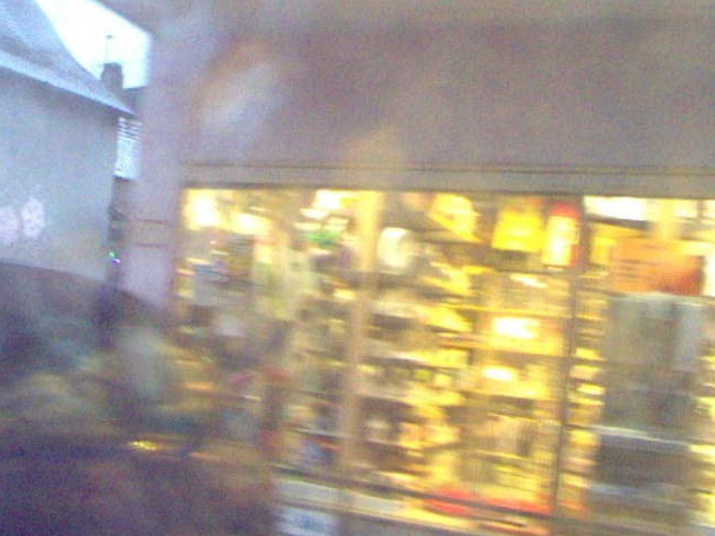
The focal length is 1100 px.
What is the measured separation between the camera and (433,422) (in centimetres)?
904

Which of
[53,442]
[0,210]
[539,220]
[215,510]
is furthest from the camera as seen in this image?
[0,210]

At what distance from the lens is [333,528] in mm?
7612

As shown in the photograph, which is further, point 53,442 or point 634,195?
point 634,195

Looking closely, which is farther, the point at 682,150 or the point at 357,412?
the point at 357,412

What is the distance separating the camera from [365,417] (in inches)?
329

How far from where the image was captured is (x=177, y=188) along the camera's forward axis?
27.4ft

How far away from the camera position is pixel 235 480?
15.0 ft

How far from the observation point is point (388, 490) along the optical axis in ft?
24.8

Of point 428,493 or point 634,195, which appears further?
point 428,493

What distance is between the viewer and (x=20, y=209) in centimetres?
2125

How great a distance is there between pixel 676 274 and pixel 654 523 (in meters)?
1.54

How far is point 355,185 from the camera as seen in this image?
7.91 m

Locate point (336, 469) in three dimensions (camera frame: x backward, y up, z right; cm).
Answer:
(-814, -143, -17)

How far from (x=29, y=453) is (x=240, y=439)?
67.3 inches

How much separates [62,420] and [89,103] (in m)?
20.9

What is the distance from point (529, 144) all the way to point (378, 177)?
100 cm

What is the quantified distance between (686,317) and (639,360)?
1.28 ft

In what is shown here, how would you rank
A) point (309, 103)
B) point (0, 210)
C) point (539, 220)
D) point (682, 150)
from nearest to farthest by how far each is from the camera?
point (682, 150)
point (309, 103)
point (539, 220)
point (0, 210)

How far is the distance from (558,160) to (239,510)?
12.3 feet

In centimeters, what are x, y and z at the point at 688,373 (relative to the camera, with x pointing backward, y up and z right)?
(-727, -64, 196)

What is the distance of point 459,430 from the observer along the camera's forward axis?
1057 centimetres

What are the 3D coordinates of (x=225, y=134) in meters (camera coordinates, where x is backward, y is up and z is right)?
(-8.24, 0.96, -1.00)
